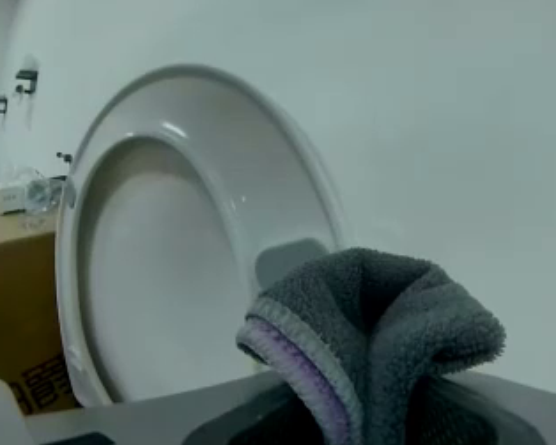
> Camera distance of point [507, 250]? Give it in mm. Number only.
85
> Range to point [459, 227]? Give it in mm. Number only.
97
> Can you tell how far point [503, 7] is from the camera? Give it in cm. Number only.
8
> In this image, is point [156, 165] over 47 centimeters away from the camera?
no
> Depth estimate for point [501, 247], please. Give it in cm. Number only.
9
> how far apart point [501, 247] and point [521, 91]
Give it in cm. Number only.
8
